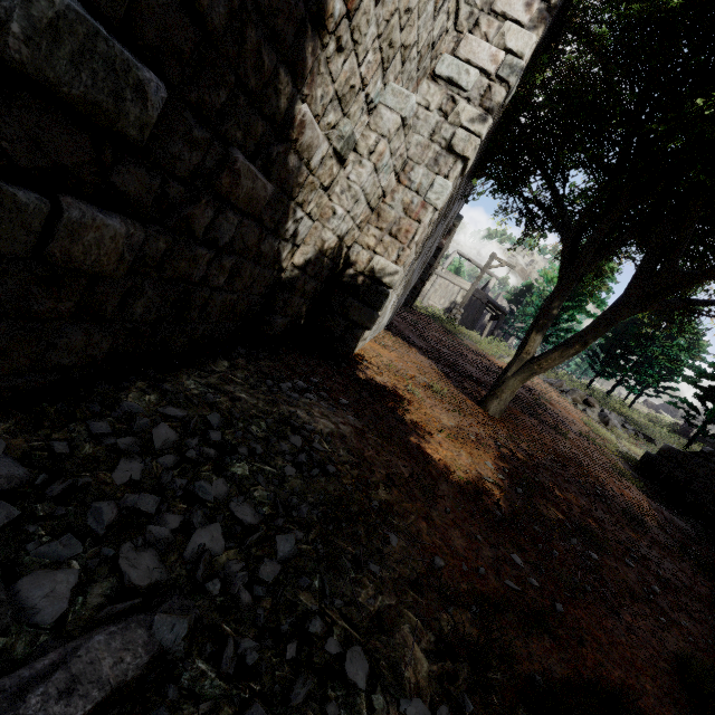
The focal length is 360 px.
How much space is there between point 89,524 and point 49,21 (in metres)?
2.35

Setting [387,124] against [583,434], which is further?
[583,434]

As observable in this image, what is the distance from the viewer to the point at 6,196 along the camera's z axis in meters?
1.67

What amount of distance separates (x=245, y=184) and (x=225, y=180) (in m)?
0.29

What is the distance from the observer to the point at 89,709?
129 cm

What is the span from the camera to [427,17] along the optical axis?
15.7ft

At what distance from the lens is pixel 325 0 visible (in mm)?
2947

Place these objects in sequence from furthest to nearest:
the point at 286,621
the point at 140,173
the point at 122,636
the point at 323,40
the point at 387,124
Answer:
the point at 387,124 → the point at 323,40 → the point at 140,173 → the point at 286,621 → the point at 122,636

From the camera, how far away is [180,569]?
2.00 m

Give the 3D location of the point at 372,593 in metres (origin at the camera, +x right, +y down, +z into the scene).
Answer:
(0.10, 1.64, 2.47)

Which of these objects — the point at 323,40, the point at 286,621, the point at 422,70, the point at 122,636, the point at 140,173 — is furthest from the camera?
the point at 422,70

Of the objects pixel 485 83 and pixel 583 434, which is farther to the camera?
pixel 583 434

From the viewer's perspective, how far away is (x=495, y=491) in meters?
4.76

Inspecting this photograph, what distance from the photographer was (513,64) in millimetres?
5730

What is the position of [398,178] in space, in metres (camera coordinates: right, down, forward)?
(0.71, -3.11, 6.20)

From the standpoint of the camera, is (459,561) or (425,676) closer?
(425,676)

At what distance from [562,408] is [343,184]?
11359 millimetres

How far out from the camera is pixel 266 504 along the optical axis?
2.72 m

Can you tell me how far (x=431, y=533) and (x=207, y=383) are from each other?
270 cm

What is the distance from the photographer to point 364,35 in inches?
146

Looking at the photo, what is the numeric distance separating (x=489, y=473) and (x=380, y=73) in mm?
5515

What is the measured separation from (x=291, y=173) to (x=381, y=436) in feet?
10.4

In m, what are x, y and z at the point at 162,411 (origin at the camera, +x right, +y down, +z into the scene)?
(-1.63, 0.45, 2.99)
